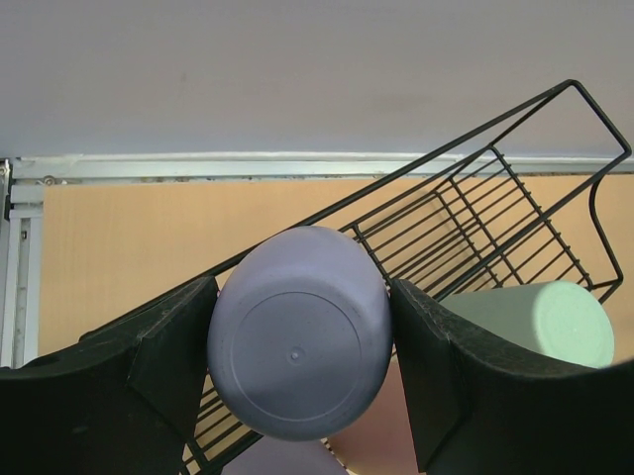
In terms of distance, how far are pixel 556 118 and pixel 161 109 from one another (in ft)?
1.728

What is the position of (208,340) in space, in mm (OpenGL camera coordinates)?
(-34, -29, -116)

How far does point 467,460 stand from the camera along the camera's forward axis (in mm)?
77

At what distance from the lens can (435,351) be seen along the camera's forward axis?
0.300 feet

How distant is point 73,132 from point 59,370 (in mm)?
440

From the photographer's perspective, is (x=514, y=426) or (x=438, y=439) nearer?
(x=514, y=426)

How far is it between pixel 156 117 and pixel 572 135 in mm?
609

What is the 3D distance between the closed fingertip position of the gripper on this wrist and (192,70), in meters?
0.302

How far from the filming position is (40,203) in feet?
1.413

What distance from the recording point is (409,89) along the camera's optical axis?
44.1 centimetres

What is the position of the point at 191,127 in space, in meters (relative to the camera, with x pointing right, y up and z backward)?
(-0.147, 0.133, -0.444)

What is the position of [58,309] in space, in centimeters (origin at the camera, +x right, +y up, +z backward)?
(-26.6, -6.8, -39.1)

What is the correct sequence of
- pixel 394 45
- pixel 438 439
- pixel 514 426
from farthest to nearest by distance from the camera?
pixel 394 45 → pixel 438 439 → pixel 514 426

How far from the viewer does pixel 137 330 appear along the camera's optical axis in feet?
0.307

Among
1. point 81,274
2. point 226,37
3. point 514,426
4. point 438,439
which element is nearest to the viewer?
point 514,426

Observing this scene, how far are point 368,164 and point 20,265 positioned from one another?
0.441 meters

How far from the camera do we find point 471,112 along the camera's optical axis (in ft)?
1.652

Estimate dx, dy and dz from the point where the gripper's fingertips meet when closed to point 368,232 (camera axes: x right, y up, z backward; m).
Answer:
(0.069, 0.031, -0.361)

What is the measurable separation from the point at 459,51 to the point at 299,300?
1.260 ft

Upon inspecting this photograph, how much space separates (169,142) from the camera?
461 mm

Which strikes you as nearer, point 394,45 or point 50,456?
point 50,456

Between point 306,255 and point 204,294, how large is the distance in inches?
1.55

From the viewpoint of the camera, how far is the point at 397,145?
557 millimetres

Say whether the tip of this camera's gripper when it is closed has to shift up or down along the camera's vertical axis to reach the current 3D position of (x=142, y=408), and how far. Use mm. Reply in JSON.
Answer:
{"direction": "down", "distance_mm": 20}

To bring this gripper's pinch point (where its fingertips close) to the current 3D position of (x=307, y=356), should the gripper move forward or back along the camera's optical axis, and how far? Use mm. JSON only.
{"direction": "back", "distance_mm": 39}

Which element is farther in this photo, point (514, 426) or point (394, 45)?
point (394, 45)

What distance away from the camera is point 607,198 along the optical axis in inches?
26.63
